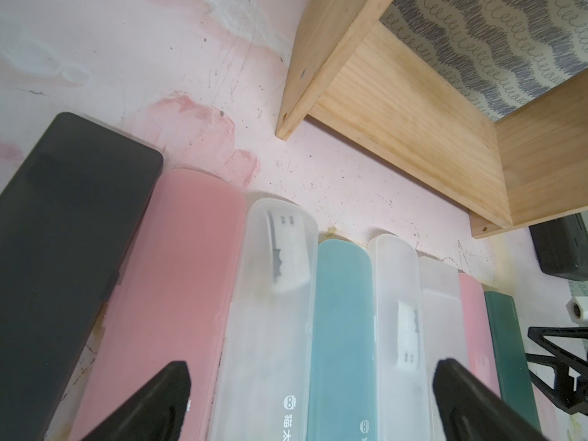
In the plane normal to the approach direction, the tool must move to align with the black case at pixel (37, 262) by 16.2 cm left and 0.1 cm up.
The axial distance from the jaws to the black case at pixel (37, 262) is 6.6 cm.
